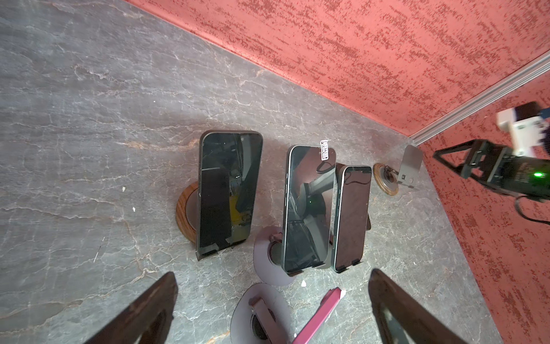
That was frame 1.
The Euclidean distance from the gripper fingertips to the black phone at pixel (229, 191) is 141 millimeters.
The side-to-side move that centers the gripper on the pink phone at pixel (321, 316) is 40 millimeters right.
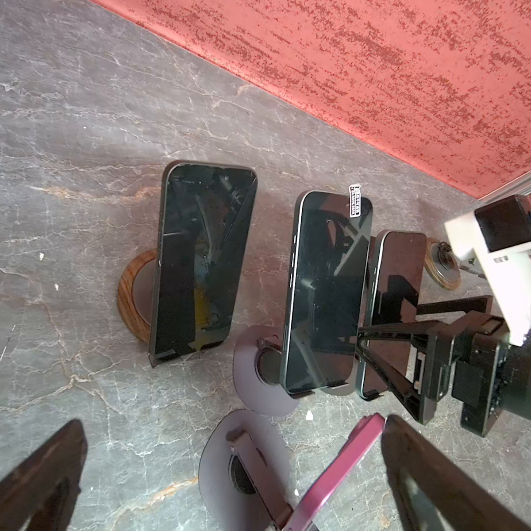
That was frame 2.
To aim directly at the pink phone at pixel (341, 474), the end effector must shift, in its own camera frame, down.
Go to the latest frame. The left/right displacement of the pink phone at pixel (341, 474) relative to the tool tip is 52 millimeters right.
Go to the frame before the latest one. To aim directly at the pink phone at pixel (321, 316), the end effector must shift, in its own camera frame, down.
